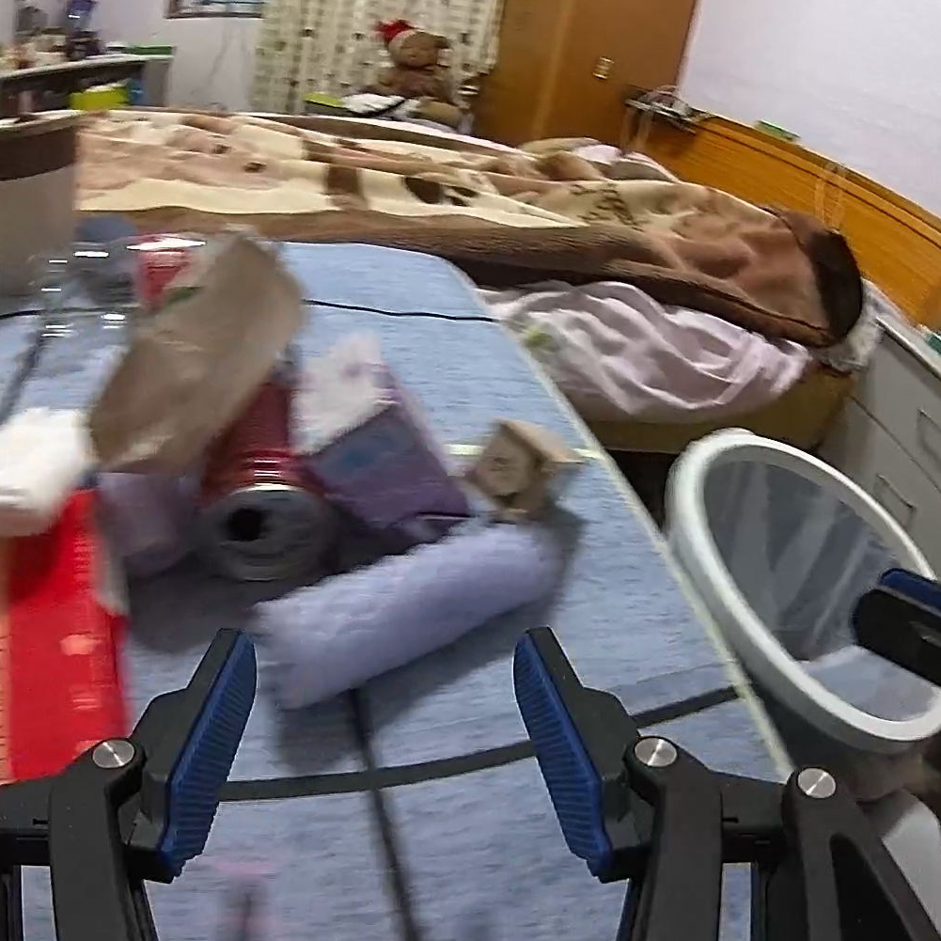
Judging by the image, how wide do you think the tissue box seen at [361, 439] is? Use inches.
About 1.6 in, judging by the image.

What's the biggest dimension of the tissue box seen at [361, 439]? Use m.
I'd say 0.070 m.

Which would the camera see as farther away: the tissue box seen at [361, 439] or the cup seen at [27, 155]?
That would be the cup.

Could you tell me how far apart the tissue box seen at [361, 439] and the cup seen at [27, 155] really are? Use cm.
They're about 33.6 cm apart.

